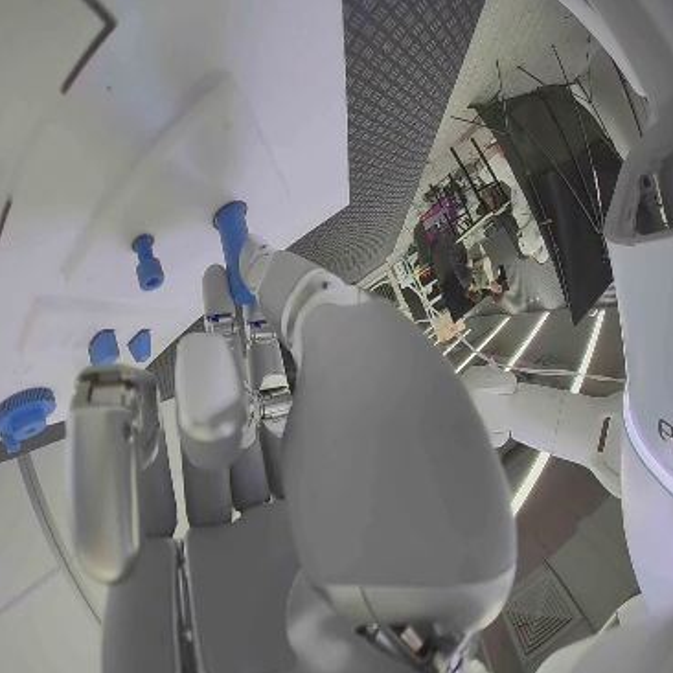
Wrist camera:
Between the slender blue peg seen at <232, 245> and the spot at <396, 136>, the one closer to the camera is the slender blue peg seen at <232, 245>.
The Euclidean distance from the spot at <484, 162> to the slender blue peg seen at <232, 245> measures 2.782 m.
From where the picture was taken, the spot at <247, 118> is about 0.088 m away.
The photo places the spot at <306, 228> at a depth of 0.222 m.
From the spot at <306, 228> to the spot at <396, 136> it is 0.103 m.
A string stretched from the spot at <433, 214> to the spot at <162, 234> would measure 2.263 m.
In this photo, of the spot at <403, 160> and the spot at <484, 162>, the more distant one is the spot at <484, 162>.
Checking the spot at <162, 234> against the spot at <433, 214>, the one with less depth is the spot at <162, 234>.
